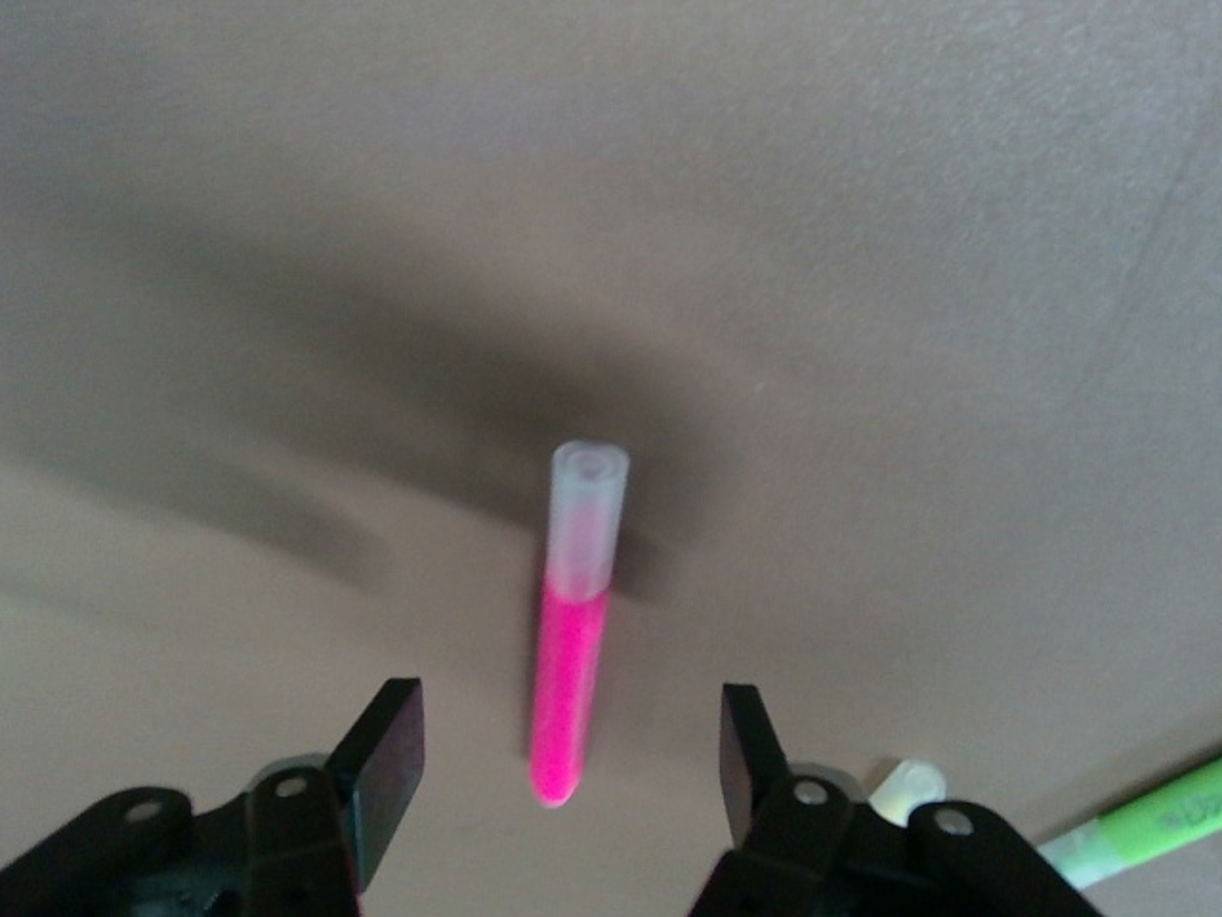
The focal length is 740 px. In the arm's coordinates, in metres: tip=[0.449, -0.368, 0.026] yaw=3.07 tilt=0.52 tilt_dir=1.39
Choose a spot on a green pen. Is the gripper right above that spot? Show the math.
Green pen: at (1146, 818)
Going straight down, the gripper lands at: (581, 650)
Gap right in the picture ≈ 0.174 m
Gap up in the picture ≈ -0.081 m
Picture right, in the arm's axes = (cos(yaw), sin(yaw)) = (cos(3.07), sin(3.07)) = (-0.997, 0.072)
Picture up, in the arm's axes = (-sin(yaw), cos(yaw)) = (-0.072, -0.997)
Move = gap right × picture right + gap up × picture up = 0.174 × (-0.997, 0.072) + (-0.081) × (-0.072, -0.997) = (-0.168, 0.093) m
New position = tip + move = (0.449, -0.368) + (-0.168, 0.093) = (0.281, -0.275) m
Length of the move = √((-0.168)² + 0.093²) = 0.192 m
Lined up (within 0.02 m)? 0.192 ≥ 0.02, so no
